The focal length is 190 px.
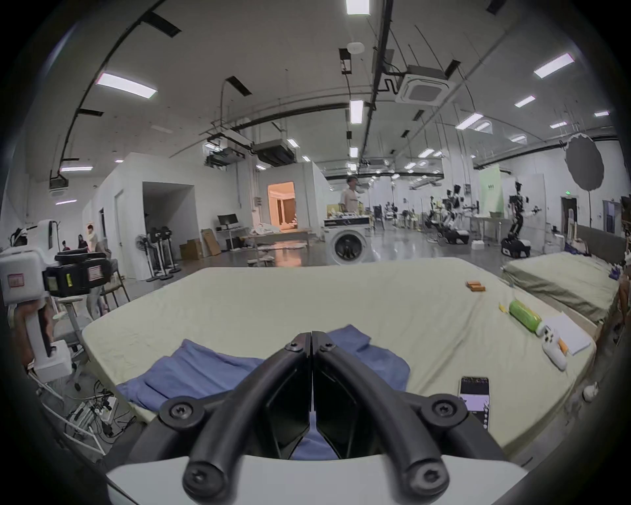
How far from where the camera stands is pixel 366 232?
2.30m

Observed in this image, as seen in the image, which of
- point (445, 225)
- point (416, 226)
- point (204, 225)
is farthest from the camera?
point (416, 226)

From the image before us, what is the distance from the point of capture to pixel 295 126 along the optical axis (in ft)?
24.70

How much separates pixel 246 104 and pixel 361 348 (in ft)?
25.56

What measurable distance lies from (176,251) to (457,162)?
1086.6 cm

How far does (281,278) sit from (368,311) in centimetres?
58.4

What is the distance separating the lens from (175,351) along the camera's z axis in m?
0.41

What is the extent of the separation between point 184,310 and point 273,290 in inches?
17.38

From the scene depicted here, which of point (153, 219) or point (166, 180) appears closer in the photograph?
point (166, 180)

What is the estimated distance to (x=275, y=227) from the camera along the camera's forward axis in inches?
103.76

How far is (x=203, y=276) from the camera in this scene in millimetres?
1198

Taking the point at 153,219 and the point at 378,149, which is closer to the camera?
the point at 153,219

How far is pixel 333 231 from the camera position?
236.1cm

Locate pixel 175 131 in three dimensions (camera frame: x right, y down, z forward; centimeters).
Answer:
(-588.1, -511.3, 527.0)

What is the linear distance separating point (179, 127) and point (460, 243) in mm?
10663

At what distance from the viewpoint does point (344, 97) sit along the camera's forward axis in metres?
5.20

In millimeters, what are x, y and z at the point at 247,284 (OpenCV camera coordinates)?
(-384, 177, 1005)

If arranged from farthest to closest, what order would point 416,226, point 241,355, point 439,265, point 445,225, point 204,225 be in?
point 416,226, point 204,225, point 445,225, point 439,265, point 241,355

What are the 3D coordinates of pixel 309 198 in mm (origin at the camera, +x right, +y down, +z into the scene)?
(-266, -2164, 7213)

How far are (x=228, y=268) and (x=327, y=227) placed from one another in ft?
4.53

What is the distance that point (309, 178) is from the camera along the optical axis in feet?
23.15

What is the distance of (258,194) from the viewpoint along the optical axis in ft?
24.20

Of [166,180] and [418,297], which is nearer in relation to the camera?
[418,297]
